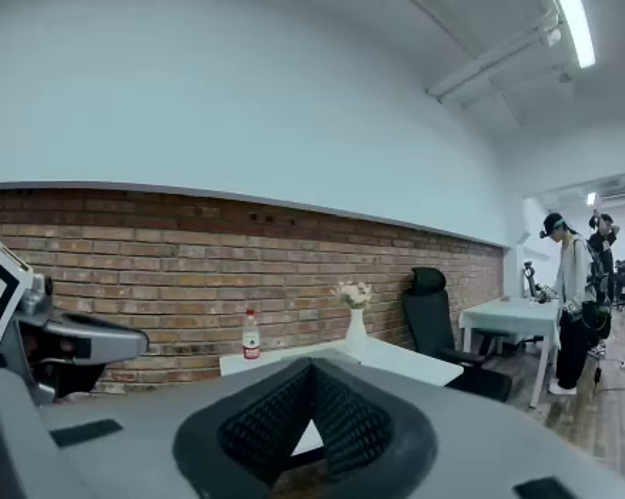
Straight-line distance, the surface at 133,385 to the surface at 378,264: 136.7 cm.
The estimated depth of the surface at 203,86 from the camera is 74.4 cm.
The distance separating the surface at 203,86 and the surface at 494,254 is roughly 309.6 cm.
The distance of the surface at 330,290 from the surface at 343,223 is about 36.9 cm.
The nearer to the camera, of the surface at 494,254 and the surface at 133,385, is the surface at 133,385.
